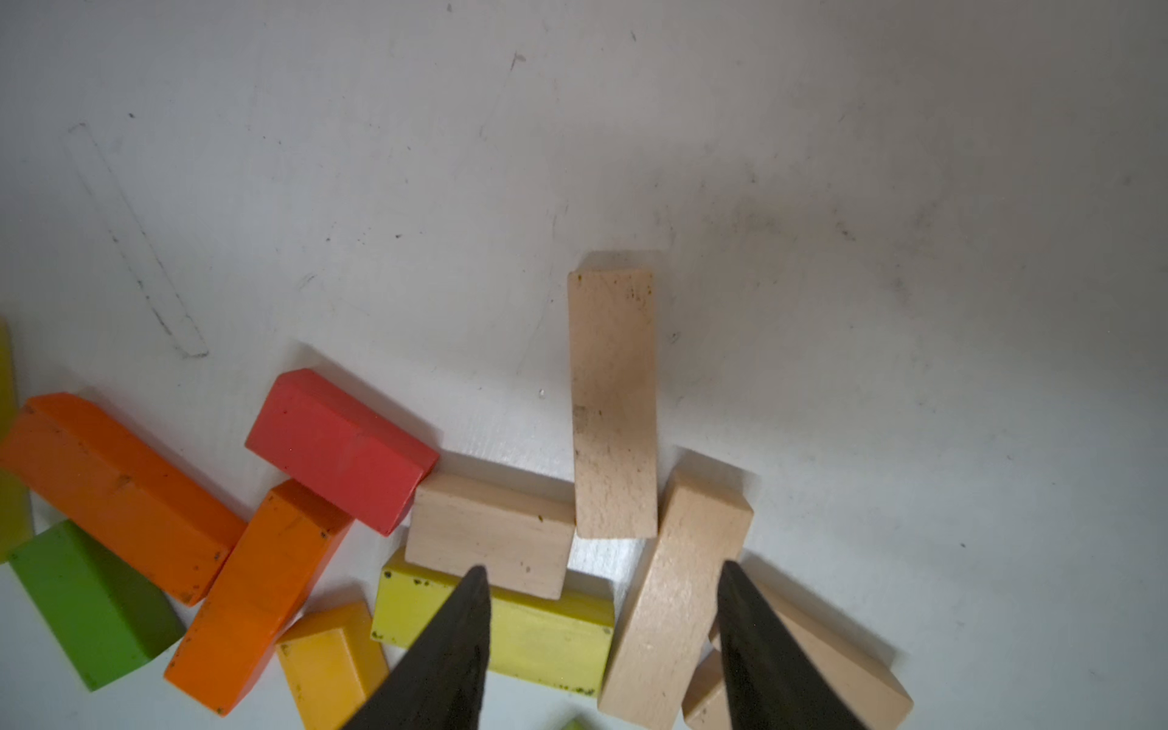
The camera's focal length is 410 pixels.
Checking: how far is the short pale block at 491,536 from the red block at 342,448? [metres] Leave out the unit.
0.062
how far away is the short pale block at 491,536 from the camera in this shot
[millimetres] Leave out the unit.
154
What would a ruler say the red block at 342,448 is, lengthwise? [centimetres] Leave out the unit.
6.0
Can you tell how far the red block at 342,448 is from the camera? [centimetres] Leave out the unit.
14.7
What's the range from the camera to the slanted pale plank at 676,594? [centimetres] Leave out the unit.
15.9
